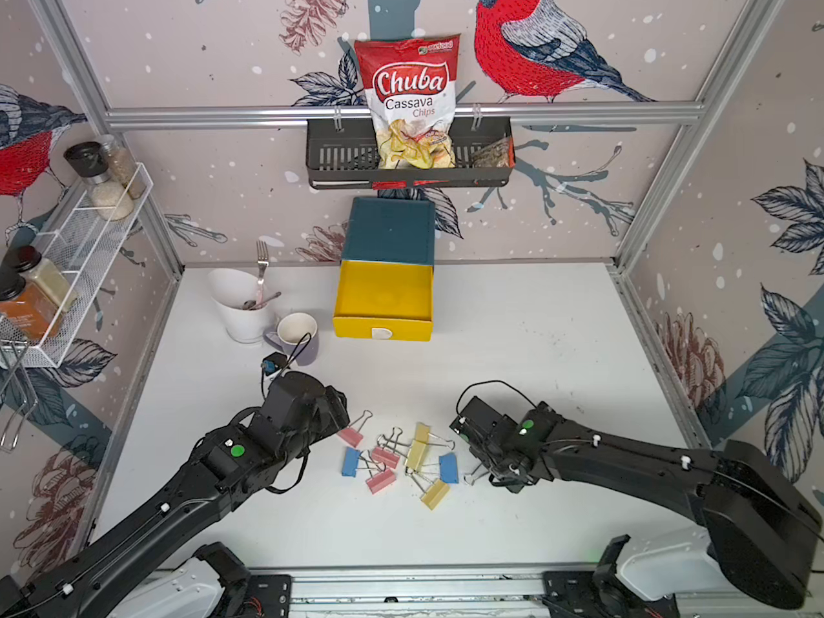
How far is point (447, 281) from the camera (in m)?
1.196
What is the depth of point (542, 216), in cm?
119.8
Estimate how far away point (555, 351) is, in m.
1.059
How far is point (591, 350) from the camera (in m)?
1.071
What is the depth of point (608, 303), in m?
1.149
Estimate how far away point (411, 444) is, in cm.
89.6
